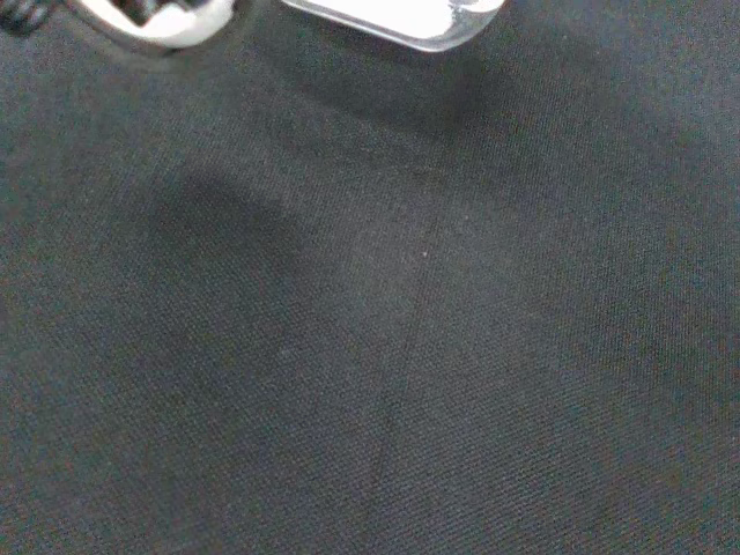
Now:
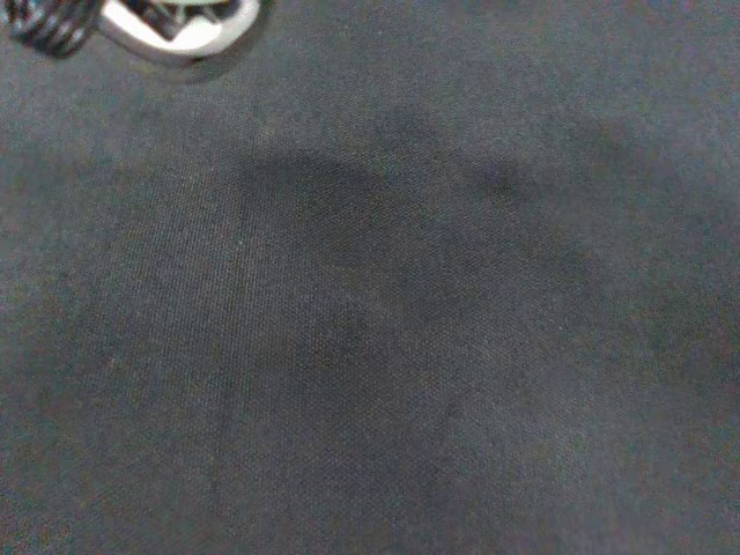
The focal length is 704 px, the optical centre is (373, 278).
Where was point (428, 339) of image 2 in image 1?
[602, 399]
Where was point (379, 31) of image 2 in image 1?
[605, 36]
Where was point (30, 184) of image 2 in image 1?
[227, 116]
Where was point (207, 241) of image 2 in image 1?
[395, 228]
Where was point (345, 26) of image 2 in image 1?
[571, 20]
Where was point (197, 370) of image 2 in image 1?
[366, 369]
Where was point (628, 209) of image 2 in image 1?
out of view
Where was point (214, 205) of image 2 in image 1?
[408, 190]
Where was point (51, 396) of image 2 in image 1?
[219, 358]
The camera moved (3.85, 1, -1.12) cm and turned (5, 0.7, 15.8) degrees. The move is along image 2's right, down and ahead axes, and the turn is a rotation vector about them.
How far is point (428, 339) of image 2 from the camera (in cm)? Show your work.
In image 1: (602, 399)
Lens distortion: small
Without the rotation = (602, 399) rotated by (-5, -0.7, -15.8) degrees = (629, 395)
Disparity in x = 629 - 428 = 201 px
Pixels from centre = 629 - 373 = 256 px
Depth = (focal length × move right - pixels from centre × move ahead) / disparity = (704 × 3.85 - 256 × (-1.12)) / 201 = (2710.4 - (-286.72)) / 201 = 2997.12 / 201 = 14.9 cm
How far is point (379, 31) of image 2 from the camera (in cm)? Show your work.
In image 1: (605, 36)
Lens distortion: small
Without the rotation = (605, 36) rotated by (-5, -0.7, -15.8) degrees = (525, 52)
Disparity in x = 525 - 379 = 146 px
Pixels from centre = 525 - 373 = 152 px
Depth = (focal length × move right - pixels from centre × move ahead) / disparity = (704 × 3.85 - 152 × (-1.12)) / 146 = (2710.4 - (-170.24)) / 146 = 2880.64 / 146 = 19.7 cm
